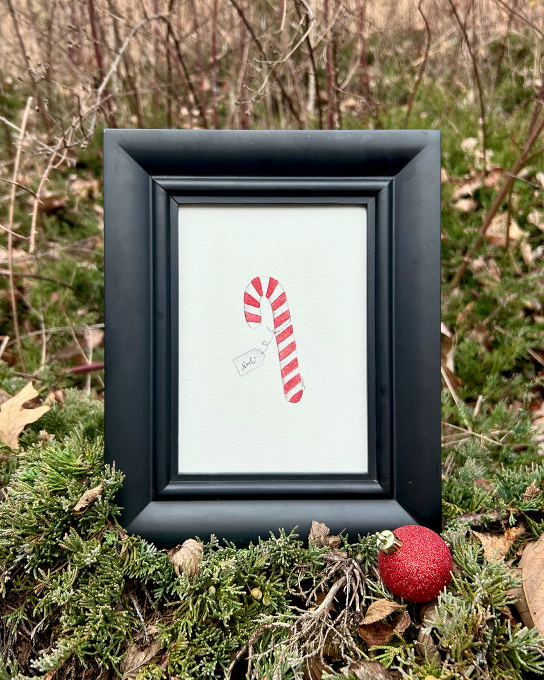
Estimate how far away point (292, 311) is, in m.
0.35
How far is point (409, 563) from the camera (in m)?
0.30
